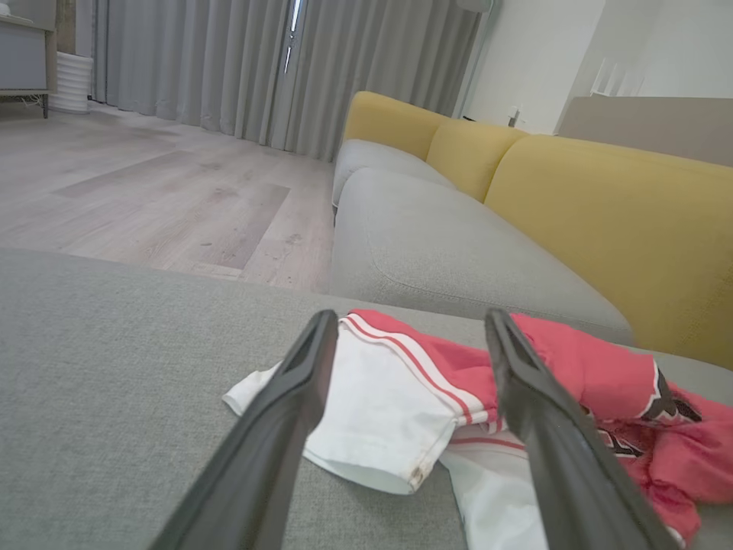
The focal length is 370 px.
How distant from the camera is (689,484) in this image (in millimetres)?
200

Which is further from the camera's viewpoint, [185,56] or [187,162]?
[185,56]

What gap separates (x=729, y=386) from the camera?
43.5 cm

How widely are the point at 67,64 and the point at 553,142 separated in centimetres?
290.5

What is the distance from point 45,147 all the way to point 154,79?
1.75 m

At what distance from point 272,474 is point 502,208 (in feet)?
4.95

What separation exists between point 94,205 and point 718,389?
1734 mm

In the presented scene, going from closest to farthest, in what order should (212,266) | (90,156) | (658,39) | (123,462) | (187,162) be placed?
(123,462)
(212,266)
(658,39)
(90,156)
(187,162)

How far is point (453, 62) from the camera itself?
3282 mm

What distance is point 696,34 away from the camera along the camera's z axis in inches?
51.54

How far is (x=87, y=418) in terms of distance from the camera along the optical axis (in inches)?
7.77

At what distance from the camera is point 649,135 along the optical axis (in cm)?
116.9

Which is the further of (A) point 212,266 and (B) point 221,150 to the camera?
(B) point 221,150

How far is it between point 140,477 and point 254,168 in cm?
256.6

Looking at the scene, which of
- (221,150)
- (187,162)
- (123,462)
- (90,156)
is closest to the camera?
(123,462)

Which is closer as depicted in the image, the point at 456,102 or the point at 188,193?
the point at 188,193

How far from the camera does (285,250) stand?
4.691ft

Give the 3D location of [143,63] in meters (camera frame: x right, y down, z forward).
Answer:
(-1.786, -1.695, 3.186)

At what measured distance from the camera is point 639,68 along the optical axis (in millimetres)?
1582

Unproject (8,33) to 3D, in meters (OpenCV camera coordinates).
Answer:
(-1.732, -1.172, 1.909)

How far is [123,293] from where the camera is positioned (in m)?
0.32

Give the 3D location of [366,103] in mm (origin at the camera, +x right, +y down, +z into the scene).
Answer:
(1, -1193, 2650)

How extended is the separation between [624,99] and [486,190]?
617 mm
